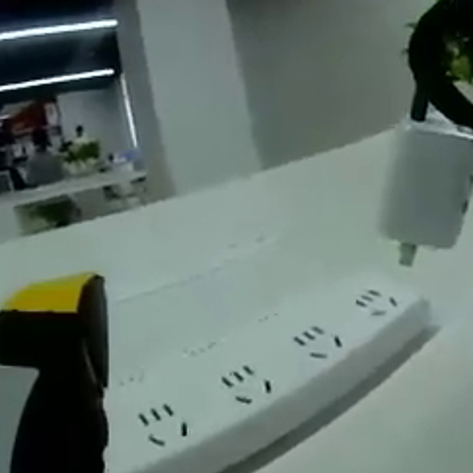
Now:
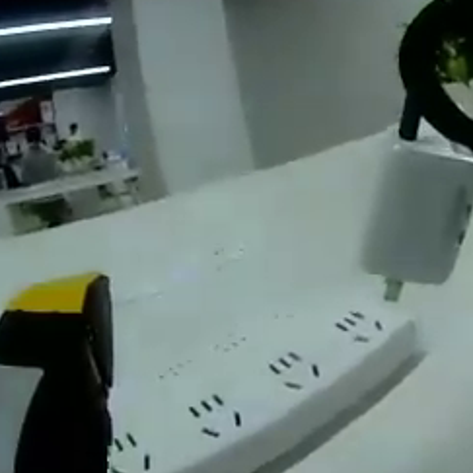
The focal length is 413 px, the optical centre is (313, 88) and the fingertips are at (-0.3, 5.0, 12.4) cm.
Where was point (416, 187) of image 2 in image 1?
[424, 162]
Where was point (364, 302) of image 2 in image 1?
[379, 281]
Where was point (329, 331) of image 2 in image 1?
[349, 307]
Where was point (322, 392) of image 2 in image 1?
[343, 361]
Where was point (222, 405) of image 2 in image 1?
[253, 375]
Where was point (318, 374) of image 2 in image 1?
[340, 345]
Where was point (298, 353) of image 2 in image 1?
[321, 327]
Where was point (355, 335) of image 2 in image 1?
[372, 310]
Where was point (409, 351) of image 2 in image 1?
[422, 325]
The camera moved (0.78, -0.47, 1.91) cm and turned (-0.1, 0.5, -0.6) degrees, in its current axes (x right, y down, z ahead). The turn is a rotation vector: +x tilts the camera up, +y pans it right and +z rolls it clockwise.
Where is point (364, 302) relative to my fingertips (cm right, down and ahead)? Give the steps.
Same point in image 1: (379, 281)
Lens distortion: too large to triangulate
Depth ≈ 20.7 cm
Right of the camera ≈ 2.9 cm
Down from the camera ≈ 11.9 cm
Offset = (right, down, depth) - fingertips = (2.9, 11.9, 20.7) - (-0.3, 5.0, 12.4) = (3.2, 6.9, 8.3) cm
Would closing now pinch that exact spot? no
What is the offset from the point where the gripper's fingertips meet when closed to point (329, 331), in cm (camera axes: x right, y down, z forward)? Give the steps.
Same point in image 1: (349, 307)
Lens distortion: too large to triangulate
Depth ≈ 18.5 cm
Right of the camera ≈ 0.8 cm
Down from the camera ≈ 12.4 cm
Offset = (right, down, depth) - fingertips = (0.8, 12.4, 18.5) - (-0.3, 5.0, 12.4) = (1.1, 7.4, 6.1) cm
Would closing now pinch that exact spot? no
